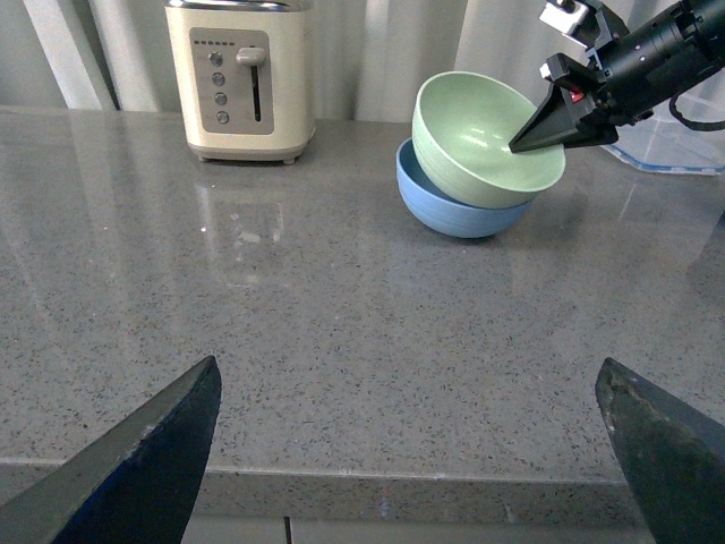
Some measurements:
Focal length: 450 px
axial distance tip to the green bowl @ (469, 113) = 40.2 cm
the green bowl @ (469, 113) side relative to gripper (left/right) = right
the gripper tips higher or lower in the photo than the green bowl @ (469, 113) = lower
